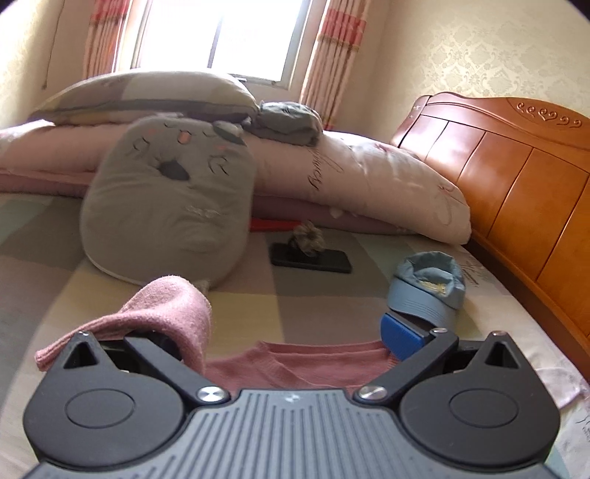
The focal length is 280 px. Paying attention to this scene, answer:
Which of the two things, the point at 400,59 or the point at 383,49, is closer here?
the point at 400,59

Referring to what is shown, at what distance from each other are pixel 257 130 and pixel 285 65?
6.125 feet

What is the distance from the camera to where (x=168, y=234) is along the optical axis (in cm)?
38.2

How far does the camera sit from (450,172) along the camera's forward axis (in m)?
1.015

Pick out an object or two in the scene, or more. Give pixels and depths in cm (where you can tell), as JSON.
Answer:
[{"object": "sleeve", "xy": [162, 313]}, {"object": "bed", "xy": [332, 291], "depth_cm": 47.9}]

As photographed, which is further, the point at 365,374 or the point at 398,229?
the point at 398,229

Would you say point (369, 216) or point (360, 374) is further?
point (369, 216)

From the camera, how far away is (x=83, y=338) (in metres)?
0.073

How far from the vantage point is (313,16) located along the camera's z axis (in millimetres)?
1677

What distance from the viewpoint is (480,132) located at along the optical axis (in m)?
0.894

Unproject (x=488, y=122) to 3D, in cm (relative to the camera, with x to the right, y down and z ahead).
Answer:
(83.6, -53.4, 85.4)

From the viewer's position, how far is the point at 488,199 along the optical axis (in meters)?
0.804

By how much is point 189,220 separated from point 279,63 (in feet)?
7.266

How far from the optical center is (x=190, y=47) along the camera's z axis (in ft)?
5.749

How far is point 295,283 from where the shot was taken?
477 millimetres

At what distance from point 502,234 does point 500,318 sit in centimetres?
37.9

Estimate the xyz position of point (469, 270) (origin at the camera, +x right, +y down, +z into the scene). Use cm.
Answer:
(52.8, 6.6, 69.4)

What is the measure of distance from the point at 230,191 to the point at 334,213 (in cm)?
32.3
